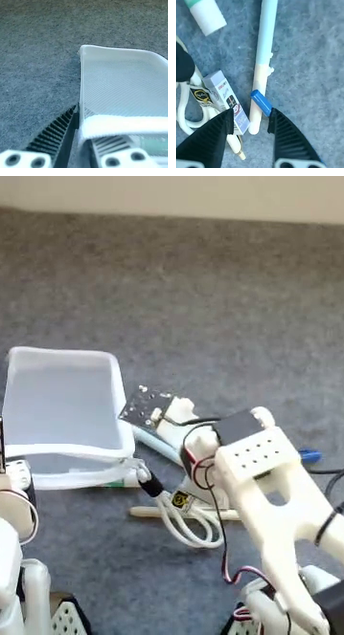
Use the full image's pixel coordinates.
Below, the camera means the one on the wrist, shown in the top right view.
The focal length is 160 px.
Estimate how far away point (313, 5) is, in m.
0.132
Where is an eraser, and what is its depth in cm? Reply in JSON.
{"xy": [224, 100], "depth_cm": 13.3}
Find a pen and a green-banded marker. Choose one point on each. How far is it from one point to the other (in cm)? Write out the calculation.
Pen: pixel (265, 40), depth ≈ 13.0 cm
Green-banded marker: pixel (204, 12), depth ≈ 11.4 cm
Gap in the image plane ≈ 4.7 cm
Depth gap = 13.0 - 11.4 = 1.6 cm
Distance = sqrt(gap in the image plane^2 + depth gap^2) = sqrt(4.7^2 + 1.6^2) = 5.0 cm
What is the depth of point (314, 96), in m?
0.157
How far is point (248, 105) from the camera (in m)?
0.156
